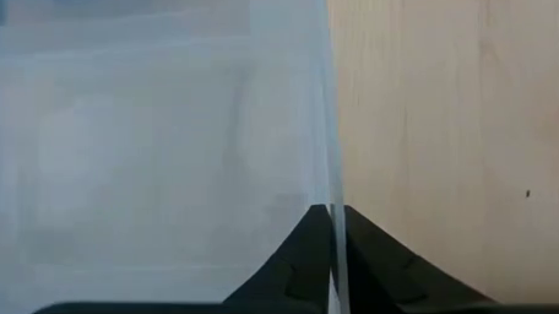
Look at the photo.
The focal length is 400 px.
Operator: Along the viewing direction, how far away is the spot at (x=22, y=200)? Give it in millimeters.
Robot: approximately 258 millimeters
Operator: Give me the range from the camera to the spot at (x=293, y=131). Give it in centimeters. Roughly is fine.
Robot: approximately 25 centimeters
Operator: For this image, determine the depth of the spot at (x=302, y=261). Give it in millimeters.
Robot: approximately 71 millimeters
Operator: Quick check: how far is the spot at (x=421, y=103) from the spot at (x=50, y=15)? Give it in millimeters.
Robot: approximately 243 millimeters
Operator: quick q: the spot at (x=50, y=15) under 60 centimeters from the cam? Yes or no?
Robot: yes
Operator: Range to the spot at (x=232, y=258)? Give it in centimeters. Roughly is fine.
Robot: approximately 25 centimeters
